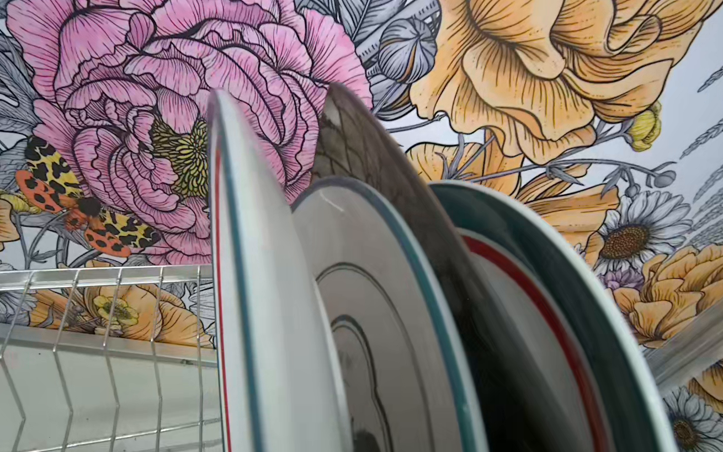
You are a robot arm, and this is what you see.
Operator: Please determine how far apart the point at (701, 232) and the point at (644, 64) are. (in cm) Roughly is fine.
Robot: 24
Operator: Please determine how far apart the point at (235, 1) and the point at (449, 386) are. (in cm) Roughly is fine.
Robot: 33
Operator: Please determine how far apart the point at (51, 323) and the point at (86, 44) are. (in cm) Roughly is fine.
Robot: 42
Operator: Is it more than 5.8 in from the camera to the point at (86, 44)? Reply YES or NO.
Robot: YES
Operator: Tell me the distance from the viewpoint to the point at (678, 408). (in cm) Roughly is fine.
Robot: 60
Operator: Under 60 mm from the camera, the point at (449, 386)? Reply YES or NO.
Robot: NO
